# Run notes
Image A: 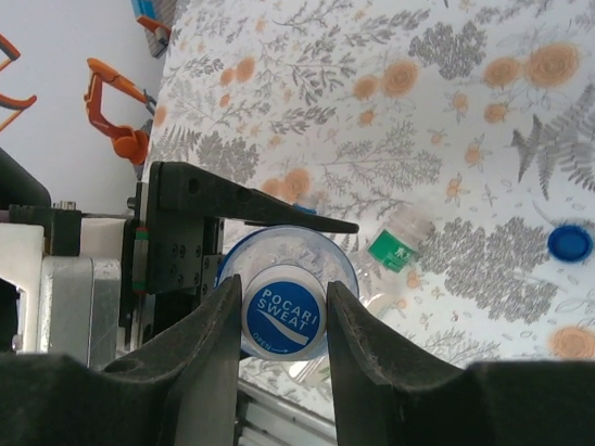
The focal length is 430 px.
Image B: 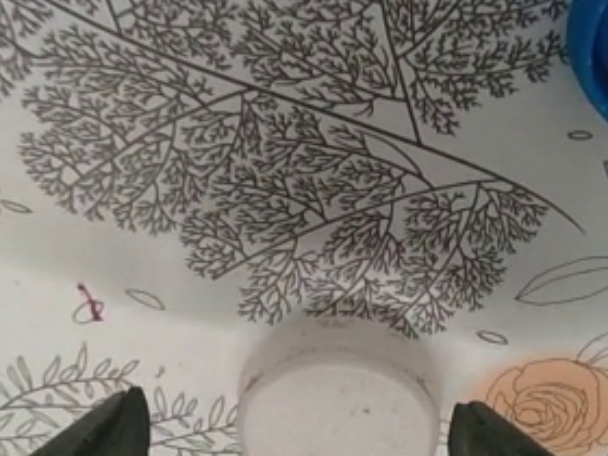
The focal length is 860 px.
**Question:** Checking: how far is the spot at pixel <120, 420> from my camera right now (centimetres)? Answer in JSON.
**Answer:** {"answer_cm": 12.6}

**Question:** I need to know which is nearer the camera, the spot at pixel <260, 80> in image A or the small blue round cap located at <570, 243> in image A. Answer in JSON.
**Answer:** {"answer": "small blue round cap located at <570, 243> in image A"}

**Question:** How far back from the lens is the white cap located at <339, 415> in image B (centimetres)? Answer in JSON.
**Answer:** {"answer_cm": 16.1}

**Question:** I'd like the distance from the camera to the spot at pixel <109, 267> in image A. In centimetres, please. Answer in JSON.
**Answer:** {"answer_cm": 14.2}

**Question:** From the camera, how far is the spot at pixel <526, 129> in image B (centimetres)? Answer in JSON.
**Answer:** {"answer_cm": 14.3}

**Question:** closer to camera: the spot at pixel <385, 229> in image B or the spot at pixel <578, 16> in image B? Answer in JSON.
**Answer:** {"answer": "spot at pixel <578, 16> in image B"}

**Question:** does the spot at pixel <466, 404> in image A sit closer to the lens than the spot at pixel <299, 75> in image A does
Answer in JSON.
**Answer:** {"answer": true}

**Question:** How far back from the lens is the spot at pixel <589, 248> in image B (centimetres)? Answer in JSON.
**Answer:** {"answer_cm": 15.2}

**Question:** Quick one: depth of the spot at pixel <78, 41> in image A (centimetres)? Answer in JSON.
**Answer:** {"answer_cm": 73.8}

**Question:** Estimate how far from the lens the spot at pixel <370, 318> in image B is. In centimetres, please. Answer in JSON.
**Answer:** {"answer_cm": 16.2}

